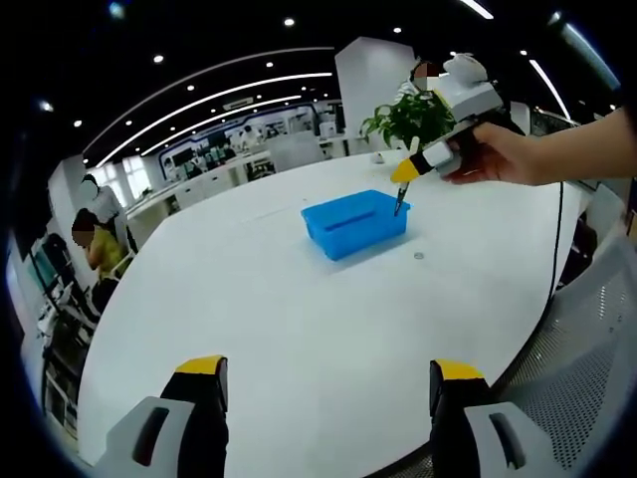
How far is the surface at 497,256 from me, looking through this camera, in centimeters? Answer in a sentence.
The range from the camera to the surface at 497,256 is 27.2 centimeters.
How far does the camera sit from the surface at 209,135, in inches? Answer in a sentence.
From the viewpoint of this photo, the surface at 209,135 is 153.5 inches away.
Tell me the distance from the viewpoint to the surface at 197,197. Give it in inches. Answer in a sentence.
The surface at 197,197 lies at roughly 85.1 inches from the camera.
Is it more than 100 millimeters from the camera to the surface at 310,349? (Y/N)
Y
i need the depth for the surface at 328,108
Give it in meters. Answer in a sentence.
The range from the camera to the surface at 328,108 is 4.399 meters.
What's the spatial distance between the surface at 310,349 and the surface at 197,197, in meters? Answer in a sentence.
Measured in 3D, the distance from the surface at 310,349 to the surface at 197,197 is 2.678 meters.
